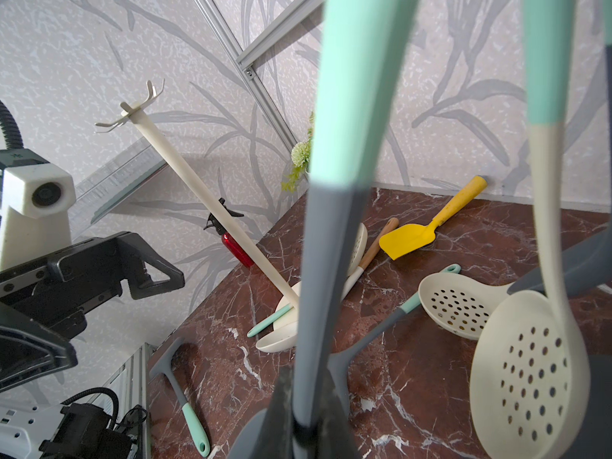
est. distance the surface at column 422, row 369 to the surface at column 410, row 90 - 42 centimeters
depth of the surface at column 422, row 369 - 33 centimeters
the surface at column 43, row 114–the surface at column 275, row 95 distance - 54 centimeters
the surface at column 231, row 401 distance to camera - 46 centimeters
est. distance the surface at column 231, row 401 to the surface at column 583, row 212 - 60 centimeters
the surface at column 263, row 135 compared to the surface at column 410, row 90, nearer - The surface at column 410, row 90
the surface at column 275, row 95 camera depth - 76 centimeters
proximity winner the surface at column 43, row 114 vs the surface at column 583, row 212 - The surface at column 583, row 212
